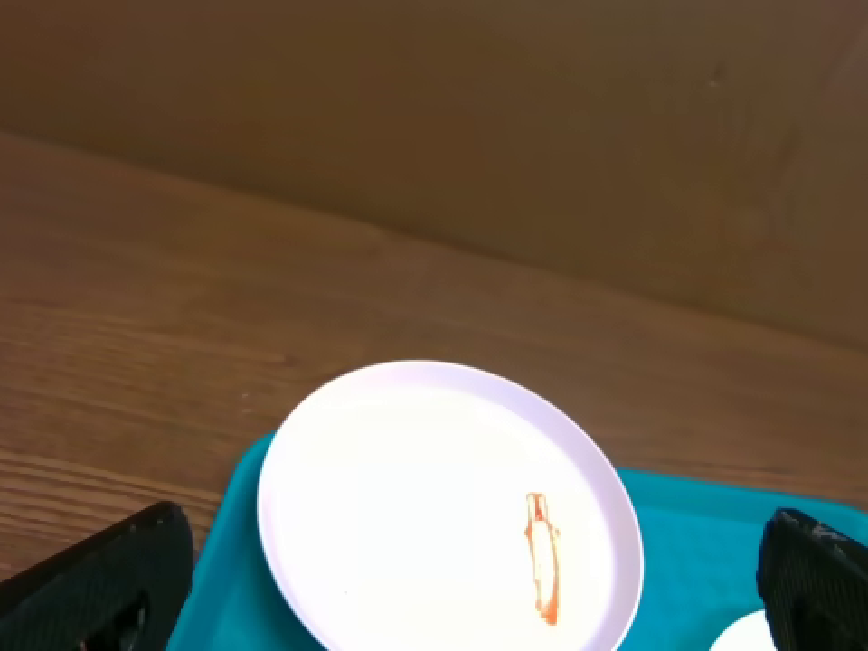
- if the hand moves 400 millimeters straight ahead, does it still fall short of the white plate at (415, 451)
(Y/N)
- N
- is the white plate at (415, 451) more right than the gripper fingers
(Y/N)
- N
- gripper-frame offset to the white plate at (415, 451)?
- left: 34 millimeters, down: 132 millimeters, forward: 191 millimeters
